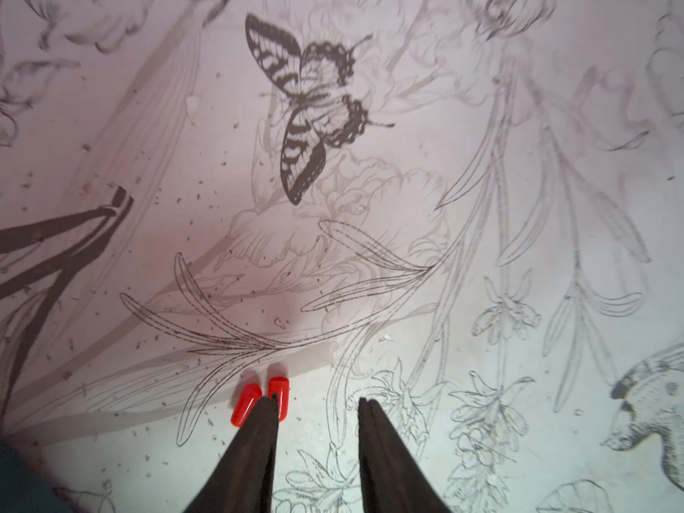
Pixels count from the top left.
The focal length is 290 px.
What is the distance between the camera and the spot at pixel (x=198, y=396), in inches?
roughly 5.0 in
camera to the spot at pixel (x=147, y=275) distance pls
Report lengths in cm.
roughly 12.3 cm
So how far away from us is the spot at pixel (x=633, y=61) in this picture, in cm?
roughly 17.8 cm
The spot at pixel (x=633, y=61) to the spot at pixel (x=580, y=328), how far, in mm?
roughly 146 mm
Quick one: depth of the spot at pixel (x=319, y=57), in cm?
roughly 14.0 cm
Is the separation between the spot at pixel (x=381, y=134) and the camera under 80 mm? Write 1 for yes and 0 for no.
0
